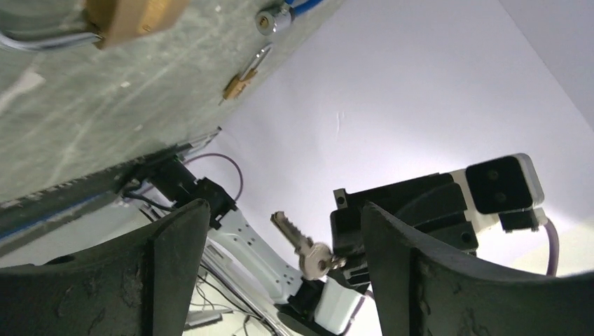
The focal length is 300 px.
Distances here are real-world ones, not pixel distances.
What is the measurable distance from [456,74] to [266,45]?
0.549m

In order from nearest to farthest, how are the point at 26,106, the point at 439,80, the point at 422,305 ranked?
1. the point at 422,305
2. the point at 26,106
3. the point at 439,80

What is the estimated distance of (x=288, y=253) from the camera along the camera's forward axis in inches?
34.81

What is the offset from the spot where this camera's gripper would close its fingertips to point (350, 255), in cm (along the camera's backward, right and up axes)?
(-2.4, 3.7, -3.2)

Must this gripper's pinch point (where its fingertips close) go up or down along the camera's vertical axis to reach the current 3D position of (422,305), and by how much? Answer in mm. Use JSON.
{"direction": "down", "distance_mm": 17}

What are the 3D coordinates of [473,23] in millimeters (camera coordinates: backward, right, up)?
(-728, 430, 357)

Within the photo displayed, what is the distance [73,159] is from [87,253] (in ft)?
0.778

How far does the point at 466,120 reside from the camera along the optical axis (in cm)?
78.0

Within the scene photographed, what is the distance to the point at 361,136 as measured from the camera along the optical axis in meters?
0.802

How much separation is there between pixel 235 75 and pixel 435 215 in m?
0.359

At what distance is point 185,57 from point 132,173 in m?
0.251

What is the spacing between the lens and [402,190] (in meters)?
0.239

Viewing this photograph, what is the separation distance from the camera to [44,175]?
0.823 ft

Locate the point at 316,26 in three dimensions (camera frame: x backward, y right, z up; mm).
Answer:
(-652, 43, 311)

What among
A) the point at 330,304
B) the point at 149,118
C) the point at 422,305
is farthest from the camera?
the point at 330,304

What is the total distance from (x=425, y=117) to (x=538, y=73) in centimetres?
29.0

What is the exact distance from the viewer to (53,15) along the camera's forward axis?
134 millimetres

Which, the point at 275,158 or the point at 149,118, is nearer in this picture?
the point at 149,118

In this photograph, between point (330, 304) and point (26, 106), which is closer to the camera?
point (26, 106)

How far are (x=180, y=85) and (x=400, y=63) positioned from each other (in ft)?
1.992

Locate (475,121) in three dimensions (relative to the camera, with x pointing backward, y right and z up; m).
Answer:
(-0.780, 0.467, 0.126)

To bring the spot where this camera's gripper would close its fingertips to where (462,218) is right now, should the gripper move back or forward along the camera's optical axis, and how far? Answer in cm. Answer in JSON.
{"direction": "forward", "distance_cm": 7.3}

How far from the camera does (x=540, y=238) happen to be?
2.854 ft

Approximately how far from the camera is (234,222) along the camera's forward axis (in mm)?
541

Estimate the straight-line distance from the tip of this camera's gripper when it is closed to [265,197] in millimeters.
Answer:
712

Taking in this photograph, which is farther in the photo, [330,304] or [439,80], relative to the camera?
[439,80]

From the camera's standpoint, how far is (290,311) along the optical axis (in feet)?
1.793
